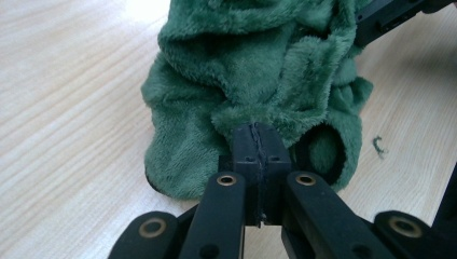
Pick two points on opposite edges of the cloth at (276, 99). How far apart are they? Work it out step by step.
Actual size ~ 14.5 cm
Endpoints: (144, 99), (367, 99)
Apparent size = 367 - 144 = 223 px
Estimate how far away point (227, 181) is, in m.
0.069
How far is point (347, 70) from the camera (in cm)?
14.9
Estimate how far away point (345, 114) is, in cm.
13.4
